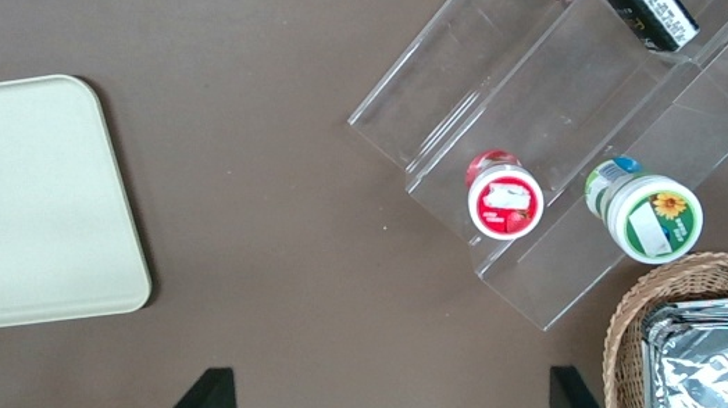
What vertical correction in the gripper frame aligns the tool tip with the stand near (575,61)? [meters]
It's 0.120 m up.

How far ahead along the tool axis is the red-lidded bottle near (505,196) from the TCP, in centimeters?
Around 23.7 cm to go.

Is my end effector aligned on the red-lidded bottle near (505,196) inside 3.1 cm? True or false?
false

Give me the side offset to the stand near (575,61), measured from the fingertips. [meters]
Maybe 0.131 m to the right.

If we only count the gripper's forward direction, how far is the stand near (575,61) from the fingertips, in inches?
I'd say 12.3 in.

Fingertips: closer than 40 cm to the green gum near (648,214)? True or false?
true

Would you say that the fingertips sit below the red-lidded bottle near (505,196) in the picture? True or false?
True.

